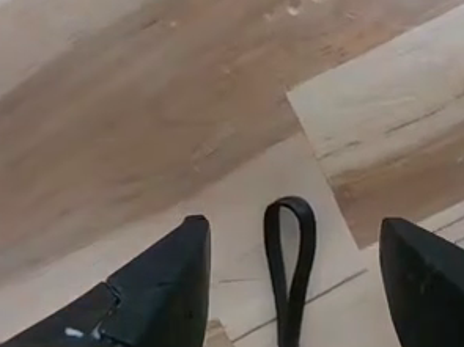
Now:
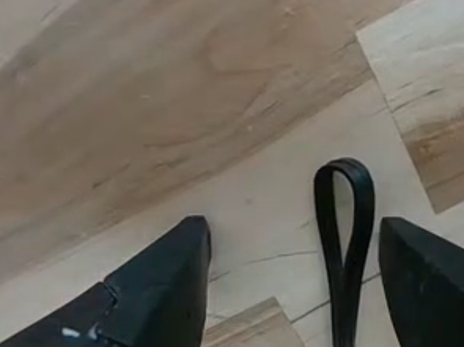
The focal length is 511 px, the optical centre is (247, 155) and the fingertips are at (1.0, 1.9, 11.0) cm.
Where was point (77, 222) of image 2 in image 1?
[46, 245]
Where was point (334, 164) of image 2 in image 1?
[281, 201]
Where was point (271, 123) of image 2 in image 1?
[214, 165]
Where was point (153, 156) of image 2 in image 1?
[112, 190]
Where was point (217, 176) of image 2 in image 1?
[168, 210]
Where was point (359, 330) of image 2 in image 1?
out of view
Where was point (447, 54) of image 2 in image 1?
[365, 112]
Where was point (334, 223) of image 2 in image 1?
[279, 252]
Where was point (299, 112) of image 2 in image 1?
[239, 157]
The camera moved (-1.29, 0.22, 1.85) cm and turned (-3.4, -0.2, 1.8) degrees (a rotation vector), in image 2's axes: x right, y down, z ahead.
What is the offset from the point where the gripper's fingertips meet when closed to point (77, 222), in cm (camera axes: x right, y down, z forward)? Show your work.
In image 1: (46, 245)
Lens distortion: small
With the camera's turn undone = (46, 245) rotated by (3.4, 0.2, -1.8) degrees = (52, 220)
Shift in x = 52 − 77 = -25 px
Pixels from centre = 52 − 247 = -195 px
Depth = (focal length × move right − pixels from centre × move ahead) / shift = (511 × (-1.29) − (-195) × 1.85) / (-25) = (-659.19 − (-360.75)) / (-25) = -298.44 / (-25) = 11.9 cm
Right of the camera = (x − centre x) × depth / focal length = (77 − 247) × 11.9 / 511 = -4.0 cm
Down from the camera = (y − centre y) × depth / focal length = (222 − 155) × 11.9 / 511 = 1.6 cm
Offset = (right, down, depth) − fingertips = (-4.0, 1.6, 11.9) − (1.0, 1.9, 11.0) = (-5.0, -0.3, 0.9) cm
Between the fingers? maybe
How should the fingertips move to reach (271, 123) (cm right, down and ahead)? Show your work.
In image 1: (214, 165)
Lens distortion: small
With the camera's turn undone = (214, 165) rotated by (3.4, 0.2, -1.8) degrees = (216, 136)
Shift in x = 216 − 271 = -55 px
Pixels from centre = 216 − 247 = -31 px
Depth = (focal length × move right − pixels from centre × move ahead) / shift = (511 × (-1.29) − (-31) × 1.85) / (-55) = (-659.19 − (-57.35)) / (-55) = -601.84 / (-55) = 10.9 cm
Right of the camera = (x − centre x) × depth / focal length = (271 − 247) × 10.9 / 511 = 0.5 cm
Down from the camera = (y − centre y) × depth / focal length = (123 − 155) × 10.9 / 511 = -0.7 cm
Offset = (right, down, depth) − fingertips = (0.5, -0.7, 10.9) − (1.0, 1.9, 11.0) = (-0.5, -2.6, -0.1) cm
Between the fingers? no
